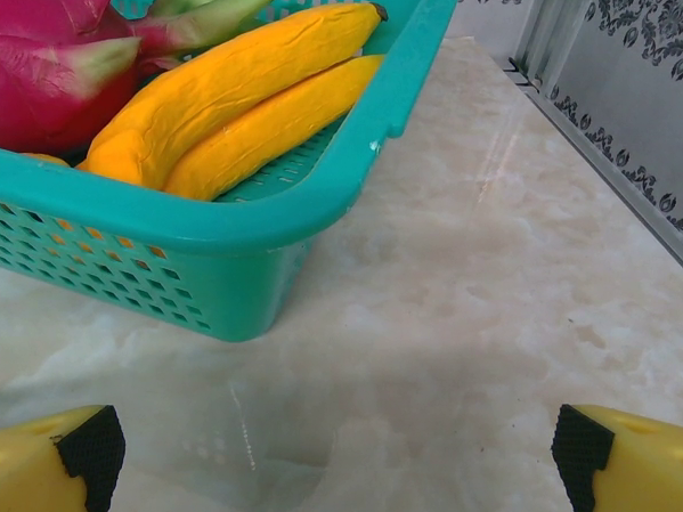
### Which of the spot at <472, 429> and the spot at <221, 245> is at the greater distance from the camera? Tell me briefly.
The spot at <472, 429> sits farther back.

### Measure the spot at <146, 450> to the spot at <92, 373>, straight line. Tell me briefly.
I'd say 4.3 cm.

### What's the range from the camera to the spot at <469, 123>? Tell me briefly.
34.5 cm.

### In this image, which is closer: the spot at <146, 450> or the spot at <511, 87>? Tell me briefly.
The spot at <146, 450> is nearer.

